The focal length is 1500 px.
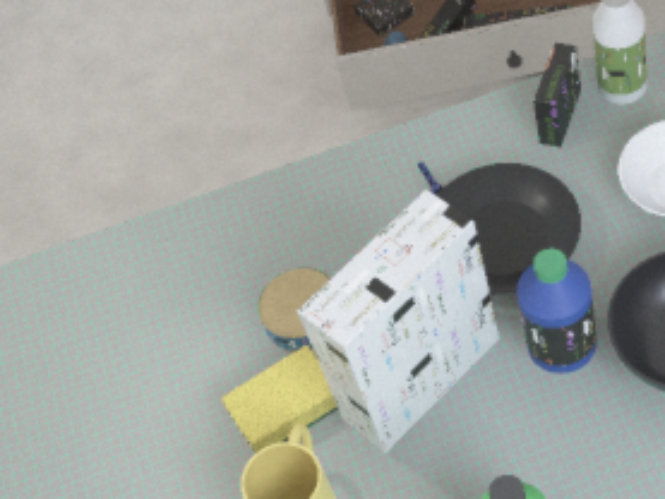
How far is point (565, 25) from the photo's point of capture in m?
2.58

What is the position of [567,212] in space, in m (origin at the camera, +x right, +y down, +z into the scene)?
(0.244, -0.039, 1.548)

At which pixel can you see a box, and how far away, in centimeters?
(402,320), 133.6 centimeters

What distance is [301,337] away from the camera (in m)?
1.51

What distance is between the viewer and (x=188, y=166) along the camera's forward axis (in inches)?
107.37

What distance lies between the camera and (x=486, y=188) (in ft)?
5.23

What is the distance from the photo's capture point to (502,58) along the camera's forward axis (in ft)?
8.64

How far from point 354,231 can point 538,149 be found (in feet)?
0.72

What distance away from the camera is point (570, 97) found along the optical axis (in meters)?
1.61

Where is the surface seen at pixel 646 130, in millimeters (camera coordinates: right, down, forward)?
(331, -126, 1566)

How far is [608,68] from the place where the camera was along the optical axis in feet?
5.23

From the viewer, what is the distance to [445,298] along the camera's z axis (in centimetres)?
137.3
